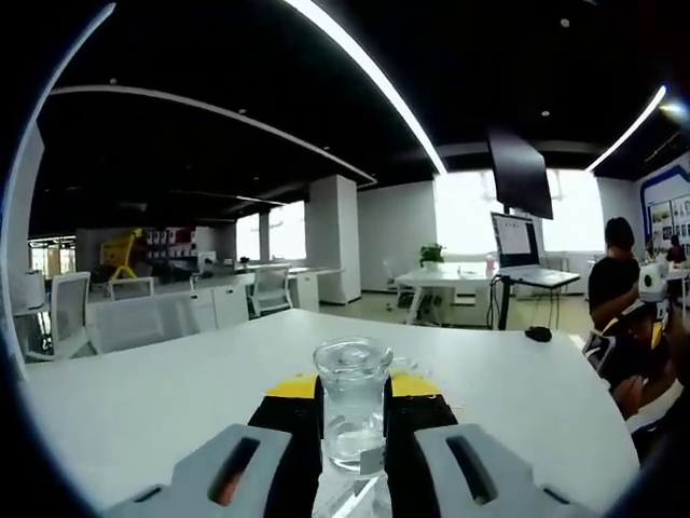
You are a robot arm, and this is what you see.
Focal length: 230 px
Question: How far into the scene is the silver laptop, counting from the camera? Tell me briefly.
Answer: The depth of the silver laptop is 784 mm.

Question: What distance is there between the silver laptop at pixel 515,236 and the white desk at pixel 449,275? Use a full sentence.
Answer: The distance of the silver laptop at pixel 515,236 from the white desk at pixel 449,275 is about 1494 mm.

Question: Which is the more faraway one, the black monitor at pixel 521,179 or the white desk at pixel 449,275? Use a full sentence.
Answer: From the camera's viewpoint, the farther of the black monitor at pixel 521,179 and the white desk at pixel 449,275 is the white desk.

